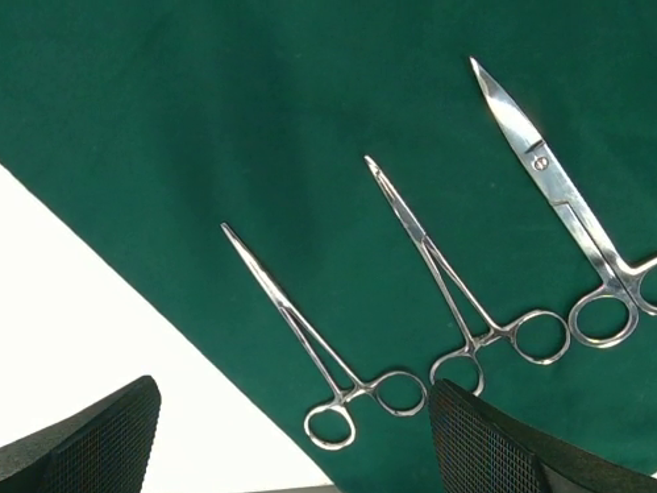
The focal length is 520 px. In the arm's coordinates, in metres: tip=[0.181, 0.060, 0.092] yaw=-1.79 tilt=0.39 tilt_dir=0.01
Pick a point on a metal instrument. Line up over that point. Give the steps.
Metal instrument: at (295, 319)
Where the gripper would land: (312, 275)
Error right in the picture ~ -0.007 m
Error up in the picture ~ -0.022 m
Picture right, in the arm's axes = (cos(yaw), sin(yaw)) = (cos(-1.79), sin(-1.79)) = (-0.217, -0.976)
Picture up, in the arm's axes = (-sin(yaw), cos(yaw)) = (0.976, -0.217)
Move = error right * picture right + error up * picture up = -0.007 * (-0.217, -0.976) + (-0.022) * (0.976, -0.217) = (-0.020, 0.012) m
Goal = tip + move = (0.181, 0.060) + (-0.020, 0.012) = (0.161, 0.072) m
Distance to move = sqrt((-0.020)**2 + 0.012**2) = 0.023 m
Lined up already (within 0.02 m)? 0.023 >= 0.02, so no
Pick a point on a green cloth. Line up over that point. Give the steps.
Green cloth: at (161, 117)
Where the gripper would land: (312, 275)
Error right in the picture ~ -0.059 m
Error up in the picture ~ 0.064 m
Picture right, in the arm's axes = (cos(yaw), sin(yaw)) = (cos(-1.79), sin(-1.79)) = (-0.217, -0.976)
Picture up, in the arm's axes = (-sin(yaw), cos(yaw)) = (0.976, -0.217)
Move = error right * picture right + error up * picture up = -0.059 * (-0.217, -0.976) + 0.064 * (0.976, -0.217) = (0.075, 0.044) m
Goal = tip + move = (0.181, 0.060) + (0.075, 0.044) = (0.256, 0.104) m
Distance to move = sqrt(0.075**2 + 0.044**2) = 0.087 m
Lined up already (within 0.02 m)? 0.087 >= 0.02, so no
